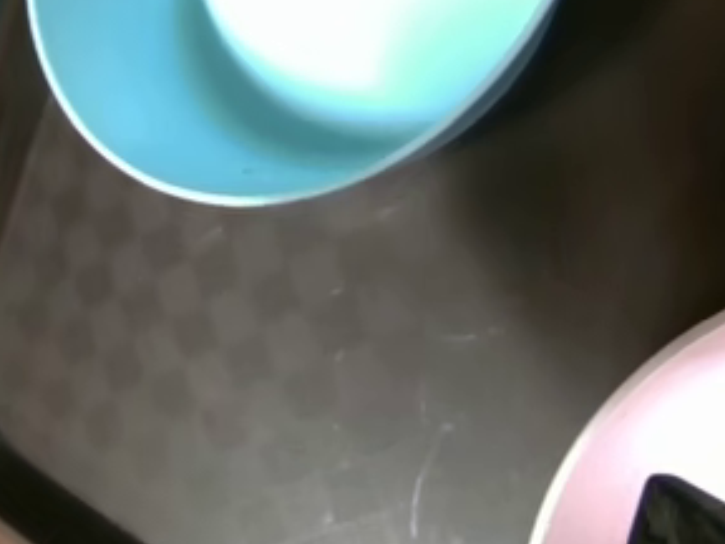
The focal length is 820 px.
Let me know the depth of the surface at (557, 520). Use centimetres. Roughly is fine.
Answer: 13 centimetres
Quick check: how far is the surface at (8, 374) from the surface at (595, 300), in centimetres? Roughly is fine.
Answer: 16 centimetres
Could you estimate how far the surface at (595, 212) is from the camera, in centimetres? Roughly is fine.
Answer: 18 centimetres
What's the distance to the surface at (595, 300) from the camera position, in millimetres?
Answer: 174 millimetres
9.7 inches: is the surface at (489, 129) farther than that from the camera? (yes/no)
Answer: no
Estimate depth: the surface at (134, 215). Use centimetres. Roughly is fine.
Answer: 22 centimetres
